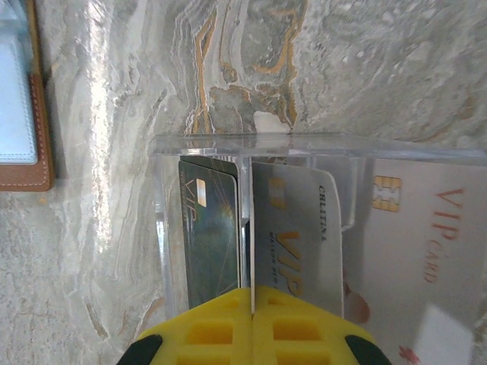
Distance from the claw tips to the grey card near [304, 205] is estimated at 0.03 meters.
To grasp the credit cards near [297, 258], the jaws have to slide right.
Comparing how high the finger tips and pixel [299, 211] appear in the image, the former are lower.
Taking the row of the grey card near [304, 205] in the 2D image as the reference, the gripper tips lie below it.
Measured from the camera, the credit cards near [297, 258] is 0.10 meters away.
